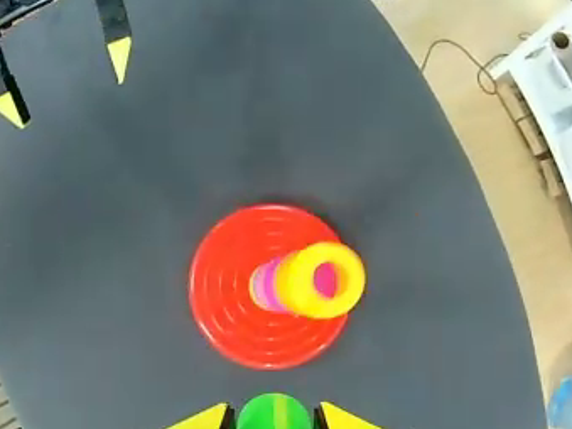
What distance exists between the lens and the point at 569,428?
2.946ft

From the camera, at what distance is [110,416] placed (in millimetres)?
320

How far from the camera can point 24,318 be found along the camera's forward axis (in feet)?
1.086

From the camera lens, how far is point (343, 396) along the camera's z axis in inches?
13.85

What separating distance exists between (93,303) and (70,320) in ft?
0.125

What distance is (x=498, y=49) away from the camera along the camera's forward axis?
140.1cm

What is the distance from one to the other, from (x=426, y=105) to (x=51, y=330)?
0.539 metres

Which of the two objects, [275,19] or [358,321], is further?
[275,19]

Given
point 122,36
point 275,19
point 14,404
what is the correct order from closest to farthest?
point 122,36 < point 14,404 < point 275,19

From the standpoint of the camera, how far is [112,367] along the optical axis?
0.333 metres

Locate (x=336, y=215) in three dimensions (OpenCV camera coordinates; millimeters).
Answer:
(55, 0, 392)

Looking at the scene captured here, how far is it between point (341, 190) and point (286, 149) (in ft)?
0.253

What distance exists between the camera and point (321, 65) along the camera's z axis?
16.86 inches

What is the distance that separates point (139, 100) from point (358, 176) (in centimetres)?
27.7

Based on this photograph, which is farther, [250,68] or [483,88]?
[483,88]

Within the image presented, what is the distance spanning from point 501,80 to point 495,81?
3.6 cm

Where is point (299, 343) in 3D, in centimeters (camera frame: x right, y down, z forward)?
(1.4, 12.8, 33.9)

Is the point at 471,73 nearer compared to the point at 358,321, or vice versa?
the point at 358,321

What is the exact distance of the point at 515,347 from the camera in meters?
0.383

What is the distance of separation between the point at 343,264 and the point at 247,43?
1.252 feet

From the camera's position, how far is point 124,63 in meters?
0.242

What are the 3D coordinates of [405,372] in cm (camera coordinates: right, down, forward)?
(13.9, 17.7, 36.4)

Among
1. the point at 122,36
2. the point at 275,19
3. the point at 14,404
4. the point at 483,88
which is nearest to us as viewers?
the point at 122,36
